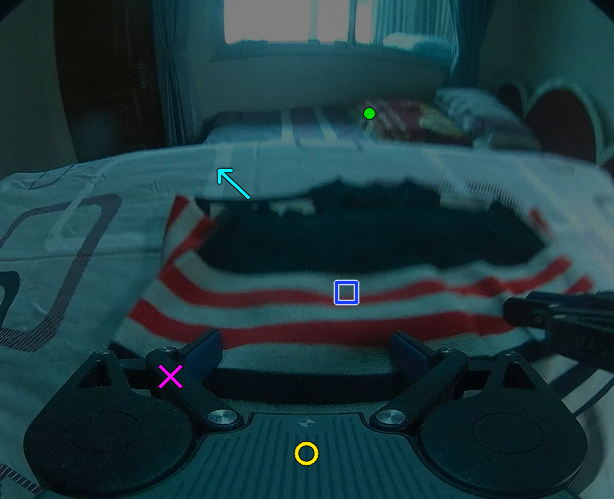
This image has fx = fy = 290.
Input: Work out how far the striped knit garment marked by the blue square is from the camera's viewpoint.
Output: 19.4 cm
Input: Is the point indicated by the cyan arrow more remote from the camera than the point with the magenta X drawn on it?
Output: yes
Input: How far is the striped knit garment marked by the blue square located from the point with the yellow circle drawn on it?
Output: 14.7 cm
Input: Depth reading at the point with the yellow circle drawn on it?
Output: 5.1 cm
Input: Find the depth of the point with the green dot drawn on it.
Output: 125.7 cm
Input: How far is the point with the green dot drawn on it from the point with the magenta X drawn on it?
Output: 147.0 cm
